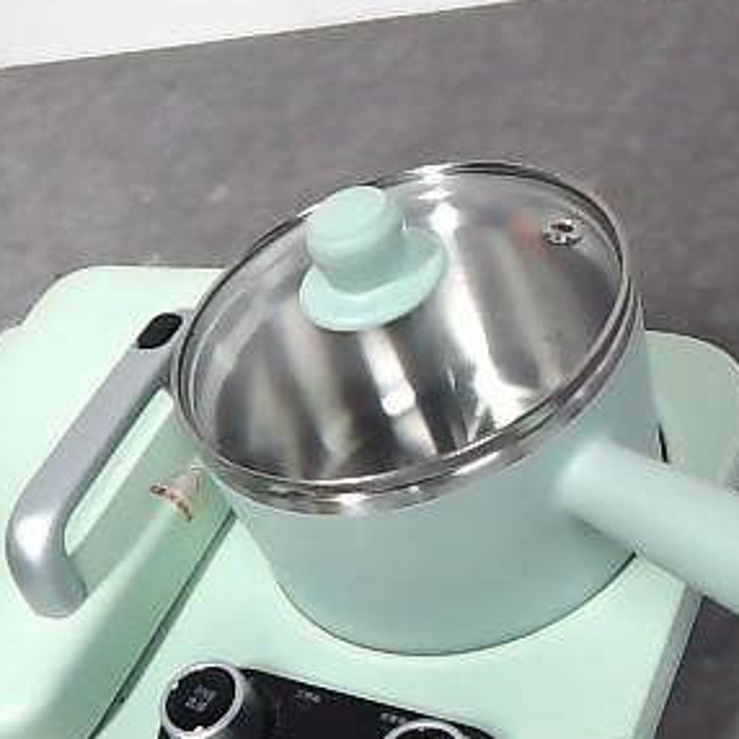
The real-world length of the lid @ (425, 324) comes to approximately 0.151 meters.
